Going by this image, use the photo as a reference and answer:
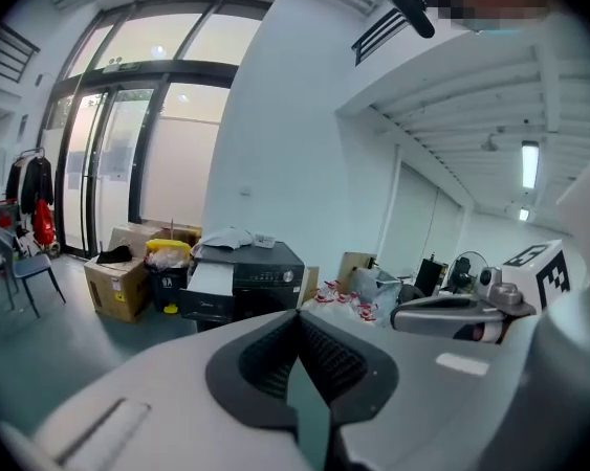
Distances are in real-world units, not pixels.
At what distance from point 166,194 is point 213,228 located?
762 mm

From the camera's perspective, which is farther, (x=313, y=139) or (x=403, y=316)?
(x=313, y=139)

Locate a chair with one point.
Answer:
(31, 266)

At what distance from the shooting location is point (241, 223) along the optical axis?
152.0 centimetres

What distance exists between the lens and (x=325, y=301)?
1.183 meters

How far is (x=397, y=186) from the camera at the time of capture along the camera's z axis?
207.2 centimetres

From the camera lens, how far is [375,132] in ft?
5.833

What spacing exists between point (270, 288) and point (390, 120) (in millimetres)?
2394

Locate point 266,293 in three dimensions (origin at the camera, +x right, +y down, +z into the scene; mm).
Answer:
(-152, 313, 814)

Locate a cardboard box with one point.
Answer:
[118,284]

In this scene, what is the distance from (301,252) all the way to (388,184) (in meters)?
1.604

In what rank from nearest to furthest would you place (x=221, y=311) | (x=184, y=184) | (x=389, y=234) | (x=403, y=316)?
(x=403, y=316) → (x=221, y=311) → (x=184, y=184) → (x=389, y=234)

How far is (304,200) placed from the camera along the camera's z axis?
1680 mm

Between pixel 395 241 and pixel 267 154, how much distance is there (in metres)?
2.452

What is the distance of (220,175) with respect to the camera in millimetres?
1345

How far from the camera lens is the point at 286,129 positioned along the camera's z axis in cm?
143.9

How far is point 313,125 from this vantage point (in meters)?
1.511

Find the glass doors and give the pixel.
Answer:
(125, 150)

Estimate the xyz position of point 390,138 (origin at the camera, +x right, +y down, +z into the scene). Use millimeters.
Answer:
(1343, -1378, 1839)

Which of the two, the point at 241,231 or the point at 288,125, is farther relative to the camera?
the point at 288,125
